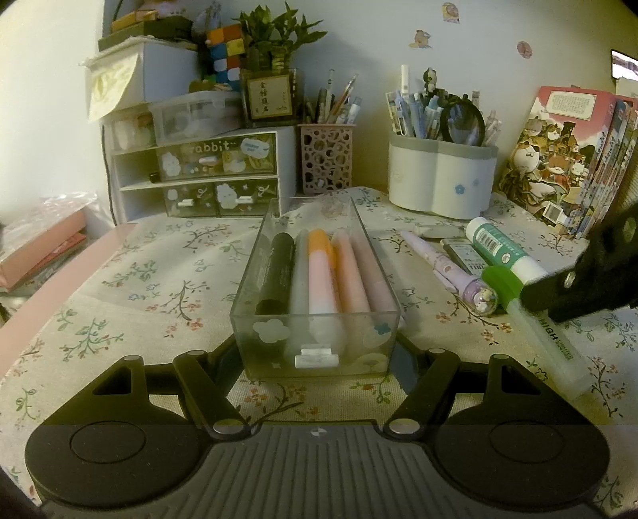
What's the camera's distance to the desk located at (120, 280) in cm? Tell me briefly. That's 21.6 centimetres.
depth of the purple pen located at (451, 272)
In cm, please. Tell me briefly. Maybe 21.1 centimetres.
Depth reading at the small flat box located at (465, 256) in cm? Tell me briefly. 23.9 centimetres.
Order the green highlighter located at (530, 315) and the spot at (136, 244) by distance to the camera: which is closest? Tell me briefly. The green highlighter located at (530, 315) is nearer the lens.
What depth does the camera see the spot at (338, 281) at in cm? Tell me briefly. It's about 18.7 centimetres away.
